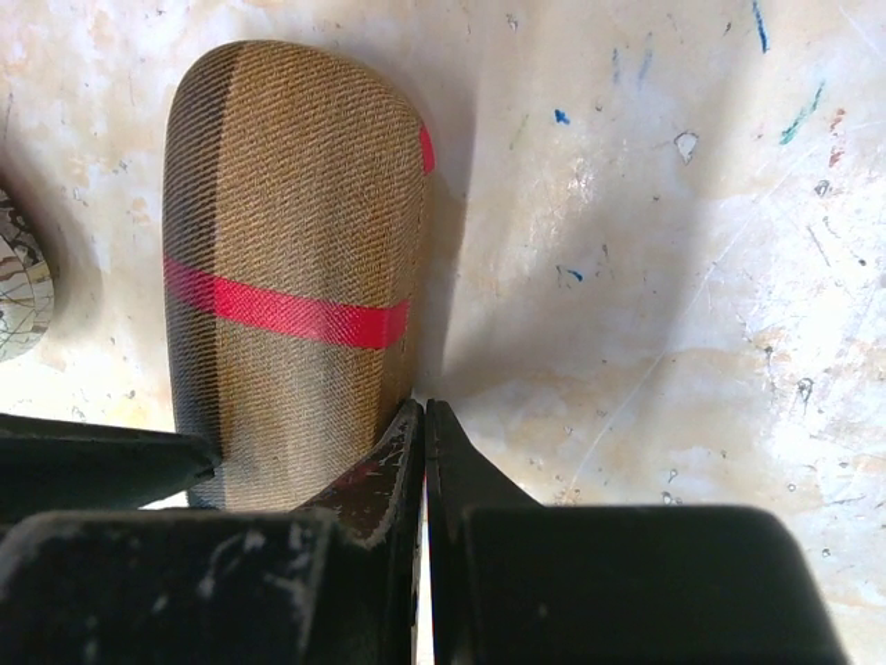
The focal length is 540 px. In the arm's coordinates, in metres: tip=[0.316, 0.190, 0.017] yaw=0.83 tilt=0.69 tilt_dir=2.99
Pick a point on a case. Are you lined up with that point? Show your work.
Case: at (290, 248)
Spot straight below the gripper: (436, 404)
Error right in the picture ≈ -0.016 m
Error up in the picture ≈ 0.048 m
Picture right, in the arm's axes = (cos(yaw), sin(yaw)) = (cos(0.83), sin(0.83)) = (0.675, 0.738)
Picture up, in the arm's axes = (-sin(yaw), cos(yaw)) = (-0.738, 0.675)
Move = error right × picture right + error up × picture up = -0.016 × (0.675, 0.738) + 0.048 × (-0.738, 0.675) = (-0.046, 0.021) m
New position = tip + move = (0.316, 0.190) + (-0.046, 0.021) = (0.270, 0.211) m
Distance to move = √((-0.046)² + 0.021²) = 0.051 m
Lined up (within 0.02 m)? 0.051 ≥ 0.02, so no
